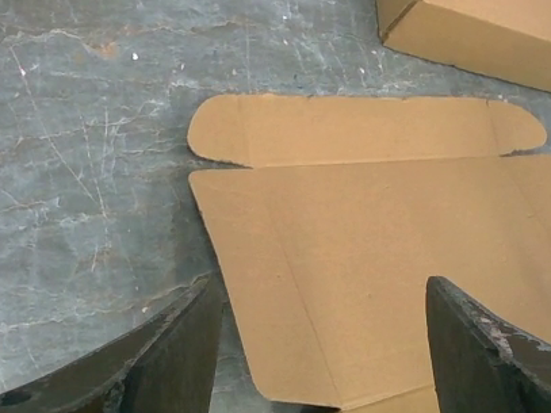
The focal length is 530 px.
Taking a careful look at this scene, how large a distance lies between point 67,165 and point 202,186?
0.277 ft

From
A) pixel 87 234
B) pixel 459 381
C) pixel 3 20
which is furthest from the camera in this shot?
pixel 3 20

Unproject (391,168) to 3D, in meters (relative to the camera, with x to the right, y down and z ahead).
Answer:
(0.094, -0.030, 0.419)

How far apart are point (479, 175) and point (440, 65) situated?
0.121m

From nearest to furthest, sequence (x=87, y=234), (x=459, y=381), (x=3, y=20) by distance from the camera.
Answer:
(x=459, y=381) → (x=87, y=234) → (x=3, y=20)

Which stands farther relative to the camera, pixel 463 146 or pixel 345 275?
pixel 463 146

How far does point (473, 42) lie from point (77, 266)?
38.0 centimetres

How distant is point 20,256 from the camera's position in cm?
31.9

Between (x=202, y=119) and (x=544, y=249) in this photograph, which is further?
(x=544, y=249)

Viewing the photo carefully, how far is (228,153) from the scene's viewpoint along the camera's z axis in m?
0.383

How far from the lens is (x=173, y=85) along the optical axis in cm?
39.0

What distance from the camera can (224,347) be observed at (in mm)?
343

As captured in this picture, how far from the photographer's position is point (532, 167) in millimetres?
481

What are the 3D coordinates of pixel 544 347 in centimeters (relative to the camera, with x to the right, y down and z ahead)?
(4.8, 2.5, 8.9)

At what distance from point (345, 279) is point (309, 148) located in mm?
112

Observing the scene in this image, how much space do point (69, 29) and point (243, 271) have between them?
0.677 ft

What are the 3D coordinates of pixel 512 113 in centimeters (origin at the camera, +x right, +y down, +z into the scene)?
(23.7, -9.4, 51.0)

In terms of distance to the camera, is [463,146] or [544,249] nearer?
[544,249]

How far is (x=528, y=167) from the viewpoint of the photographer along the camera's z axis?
1.573 feet

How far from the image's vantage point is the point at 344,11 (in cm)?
47.5

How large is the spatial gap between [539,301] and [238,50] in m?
0.304

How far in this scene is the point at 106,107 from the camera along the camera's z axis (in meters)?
0.367

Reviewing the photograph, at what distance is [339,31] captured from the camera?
1.524 feet
